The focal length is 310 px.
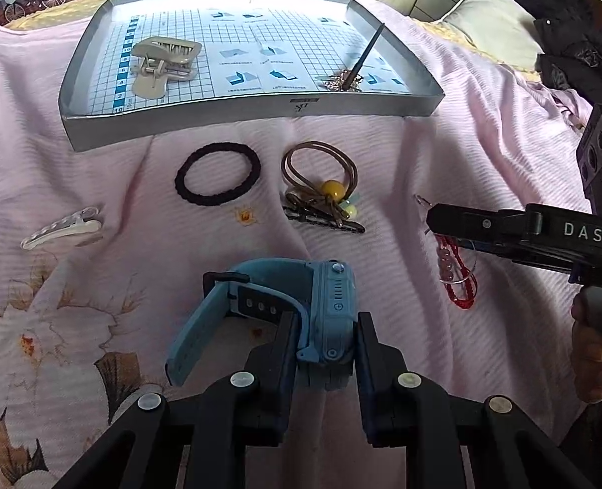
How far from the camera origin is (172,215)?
168 mm

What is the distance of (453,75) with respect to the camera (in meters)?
0.334

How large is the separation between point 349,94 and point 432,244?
0.134 meters

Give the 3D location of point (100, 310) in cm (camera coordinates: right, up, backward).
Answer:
(-9.4, -3.0, -11.8)

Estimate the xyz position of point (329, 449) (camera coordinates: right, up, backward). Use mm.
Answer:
(11, -91, -113)

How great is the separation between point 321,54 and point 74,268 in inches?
12.16

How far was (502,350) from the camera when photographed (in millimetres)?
170

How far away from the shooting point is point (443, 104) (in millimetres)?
313

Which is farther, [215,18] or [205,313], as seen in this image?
[215,18]

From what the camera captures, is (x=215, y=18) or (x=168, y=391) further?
(x=215, y=18)

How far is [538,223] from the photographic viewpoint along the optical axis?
10.6 cm

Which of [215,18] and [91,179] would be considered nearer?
[91,179]

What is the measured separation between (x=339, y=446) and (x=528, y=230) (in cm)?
13.1

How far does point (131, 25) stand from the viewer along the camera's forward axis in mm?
248

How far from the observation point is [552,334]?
18.1 centimetres

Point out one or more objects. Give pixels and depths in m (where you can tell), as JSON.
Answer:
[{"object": "silver tray", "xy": [246, 104], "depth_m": 0.201}, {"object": "black clip", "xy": [326, 219], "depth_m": 0.190}, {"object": "dark hair stick", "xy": [366, 52], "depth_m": 0.281}, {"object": "red bracelet", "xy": [459, 278]}, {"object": "yellow bead", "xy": [333, 191], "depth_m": 0.194}, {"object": "white clip", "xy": [62, 226], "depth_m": 0.142}]

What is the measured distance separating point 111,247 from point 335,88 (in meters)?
0.231

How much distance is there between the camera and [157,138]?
19.7 cm
